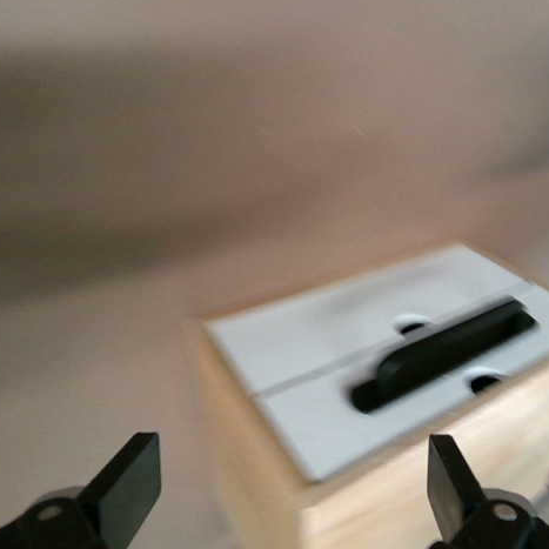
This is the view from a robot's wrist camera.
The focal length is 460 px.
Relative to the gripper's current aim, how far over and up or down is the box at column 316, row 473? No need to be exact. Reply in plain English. Move the gripper 1 cm to the right and 7 cm down.
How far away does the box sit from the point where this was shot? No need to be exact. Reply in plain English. Somewhere near 28 cm.
